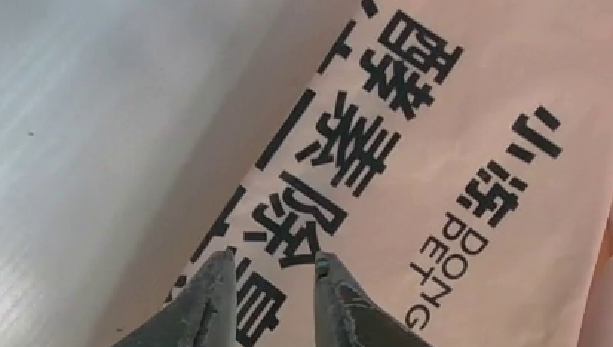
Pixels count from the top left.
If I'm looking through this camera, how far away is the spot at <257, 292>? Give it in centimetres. 17.6 cm
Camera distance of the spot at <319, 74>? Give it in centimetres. 17.5 cm
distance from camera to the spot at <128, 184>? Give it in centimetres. 18.8 cm
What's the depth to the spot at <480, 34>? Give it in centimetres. 17.0 cm
